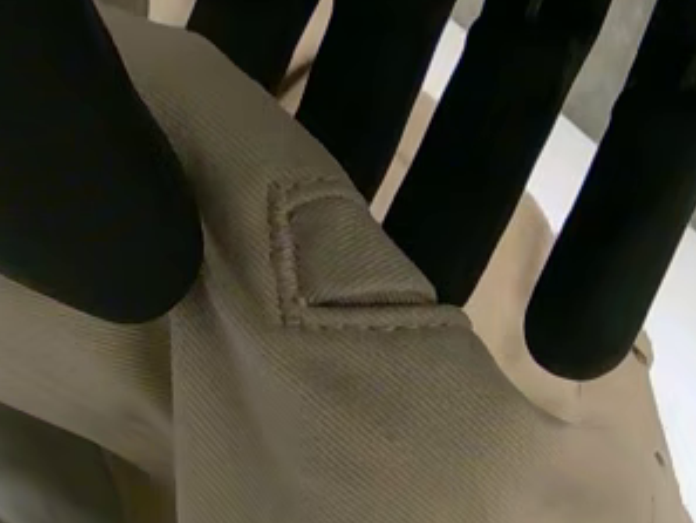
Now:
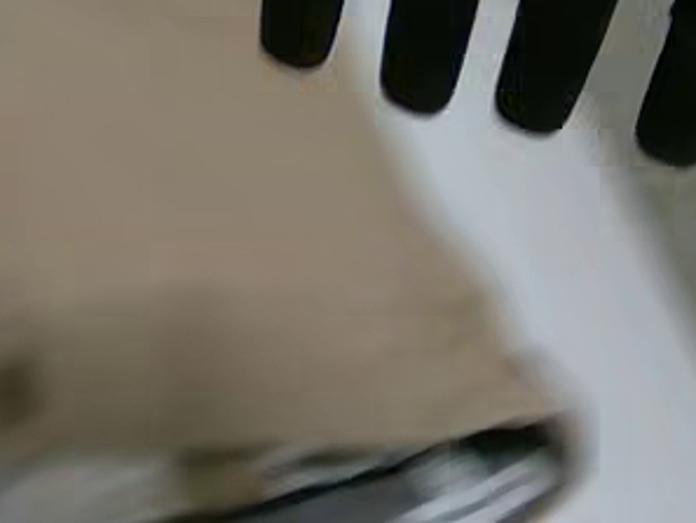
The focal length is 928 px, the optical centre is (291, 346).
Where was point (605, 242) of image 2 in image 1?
[554, 172]
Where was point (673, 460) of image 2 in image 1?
out of view
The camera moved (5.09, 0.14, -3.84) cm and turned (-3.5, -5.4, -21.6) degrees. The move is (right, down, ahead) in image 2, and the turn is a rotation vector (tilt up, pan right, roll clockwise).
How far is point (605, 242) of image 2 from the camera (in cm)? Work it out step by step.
Match in image 1: (554, 172)
Lens distortion: small
Corrected for the turn = (554, 172) rotated by (3.5, 5.4, 21.6) degrees = (712, 238)
Disparity in x = 712 − 605 = 107 px
Pixels from centre = 712 − 291 = 421 px
Depth = (focal length × move right − pixels from centre × move ahead) / disparity = (928 × 5.09 − 421 × (-3.84)) / 107 = (4723.52 − (-1616.64)) / 107 = 6340.16 / 107 = 59.3 cm
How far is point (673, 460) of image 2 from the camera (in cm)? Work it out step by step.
Match in image 1: out of view, so can't triangulate
Estimated depth ≈ 53.3 cm
